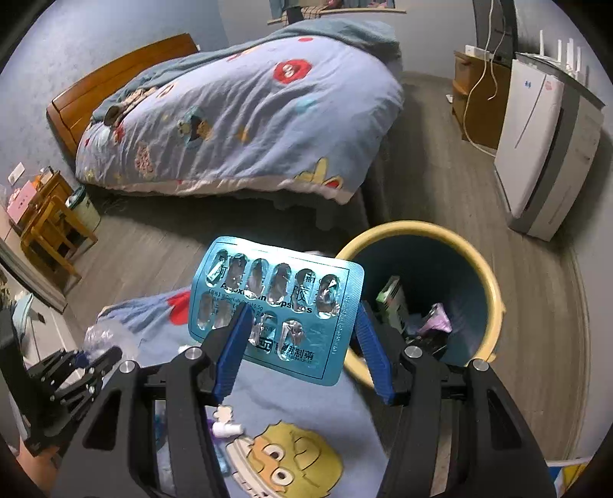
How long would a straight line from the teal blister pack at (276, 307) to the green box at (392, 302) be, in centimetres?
Somewhere around 34.7 cm.
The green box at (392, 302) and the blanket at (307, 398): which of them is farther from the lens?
The green box sits farther back.
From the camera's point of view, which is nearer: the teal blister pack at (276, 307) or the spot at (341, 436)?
The teal blister pack at (276, 307) is nearer the lens.
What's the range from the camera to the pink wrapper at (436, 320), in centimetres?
Close to 38.8 cm.
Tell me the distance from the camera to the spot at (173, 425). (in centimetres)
Its depth is about 4.2 cm.
